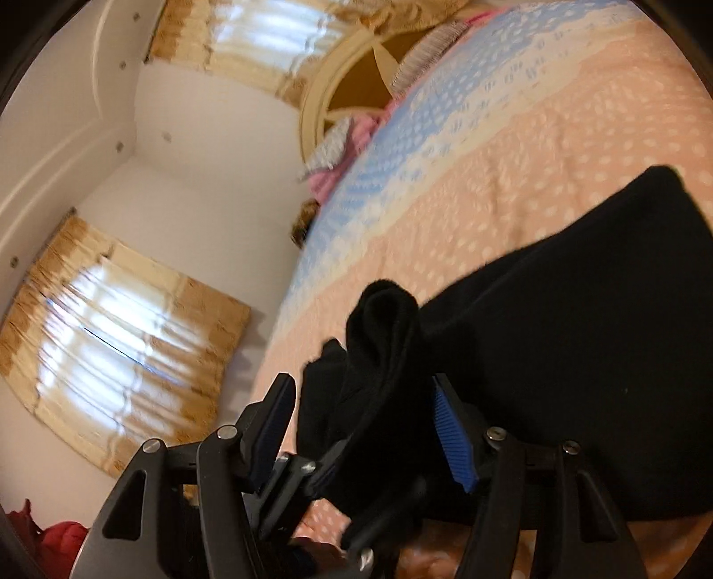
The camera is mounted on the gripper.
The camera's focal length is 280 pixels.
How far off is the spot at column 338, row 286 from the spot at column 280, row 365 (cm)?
~31.3 cm

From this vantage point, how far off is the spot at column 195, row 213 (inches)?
~76.1 in

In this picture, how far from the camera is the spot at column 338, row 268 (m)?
~0.600 m

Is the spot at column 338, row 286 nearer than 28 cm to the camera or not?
no

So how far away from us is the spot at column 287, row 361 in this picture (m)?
~0.659 m

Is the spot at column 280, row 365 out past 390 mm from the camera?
yes

